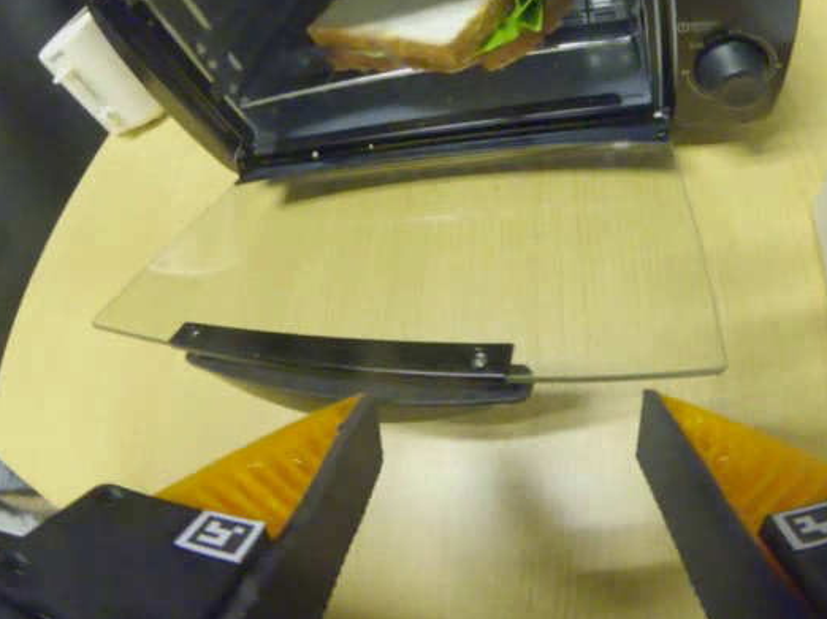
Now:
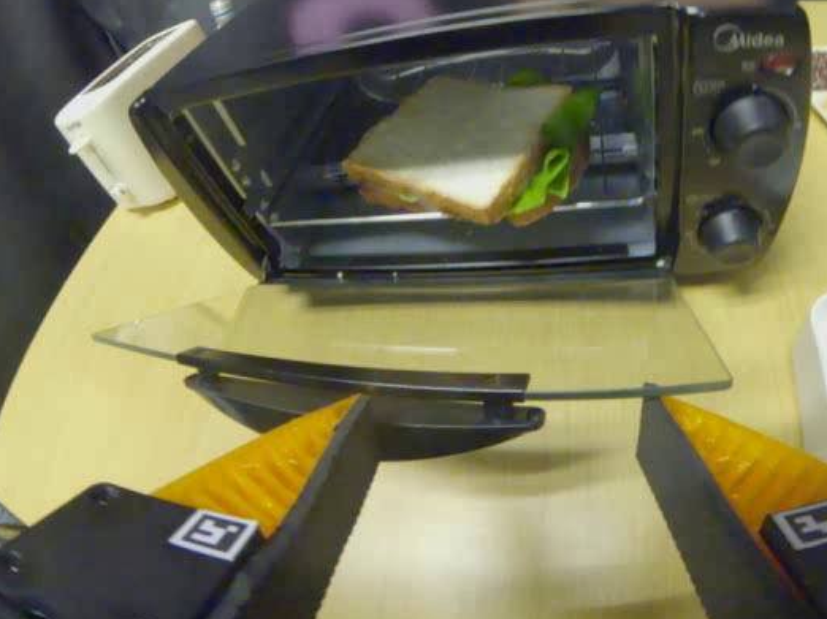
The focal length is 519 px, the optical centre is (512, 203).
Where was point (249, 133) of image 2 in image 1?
[215, 17]
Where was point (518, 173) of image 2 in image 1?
[488, 10]
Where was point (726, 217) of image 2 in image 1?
[724, 50]
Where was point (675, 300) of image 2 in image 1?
[679, 164]
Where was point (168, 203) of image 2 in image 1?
[155, 121]
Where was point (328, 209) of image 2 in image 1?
[300, 88]
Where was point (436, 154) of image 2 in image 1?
[402, 6]
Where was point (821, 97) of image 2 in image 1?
out of view
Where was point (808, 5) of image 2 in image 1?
out of view
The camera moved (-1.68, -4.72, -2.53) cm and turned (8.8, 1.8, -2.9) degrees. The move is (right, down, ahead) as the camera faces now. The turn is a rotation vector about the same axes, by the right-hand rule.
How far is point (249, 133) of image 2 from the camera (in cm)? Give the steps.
Match in image 1: (215, 17)
Lens distortion: too large to triangulate
Depth ≈ 29.2 cm
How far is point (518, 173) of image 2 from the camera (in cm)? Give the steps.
Match in image 1: (488, 10)
Lens distortion: too large to triangulate
Depth ≈ 25.8 cm
